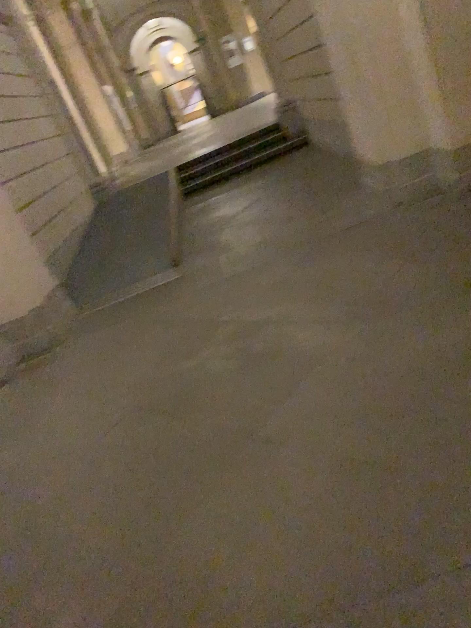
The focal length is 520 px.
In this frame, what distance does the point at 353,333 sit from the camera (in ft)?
8.09

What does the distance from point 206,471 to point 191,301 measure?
1894 millimetres

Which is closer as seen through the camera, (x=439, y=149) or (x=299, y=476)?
(x=299, y=476)

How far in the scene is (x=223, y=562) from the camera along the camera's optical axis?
1578mm

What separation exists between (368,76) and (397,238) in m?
1.11

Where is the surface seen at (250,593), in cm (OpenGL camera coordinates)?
(4, -79, -144)

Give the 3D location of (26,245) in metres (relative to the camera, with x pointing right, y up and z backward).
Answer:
(-1.59, 0.47, -3.99)

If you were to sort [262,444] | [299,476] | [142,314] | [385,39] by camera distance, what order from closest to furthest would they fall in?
[299,476], [262,444], [385,39], [142,314]

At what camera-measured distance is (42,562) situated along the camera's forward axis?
1.88 meters

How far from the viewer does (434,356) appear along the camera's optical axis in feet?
6.80

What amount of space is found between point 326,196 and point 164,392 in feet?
9.03

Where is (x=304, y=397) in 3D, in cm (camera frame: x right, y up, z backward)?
(29, -37, -216)

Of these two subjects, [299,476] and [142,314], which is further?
[142,314]

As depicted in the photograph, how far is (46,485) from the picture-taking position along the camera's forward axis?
232 cm

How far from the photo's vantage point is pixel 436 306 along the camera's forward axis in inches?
94.2

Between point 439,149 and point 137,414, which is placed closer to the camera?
point 137,414

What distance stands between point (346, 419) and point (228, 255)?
260 centimetres

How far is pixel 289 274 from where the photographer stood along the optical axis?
136 inches

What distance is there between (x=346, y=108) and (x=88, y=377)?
2.59m

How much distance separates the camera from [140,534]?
5.95 ft

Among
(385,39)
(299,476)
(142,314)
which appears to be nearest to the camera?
(299,476)

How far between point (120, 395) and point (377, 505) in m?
1.67

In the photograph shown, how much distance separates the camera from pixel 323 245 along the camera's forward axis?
3691 millimetres
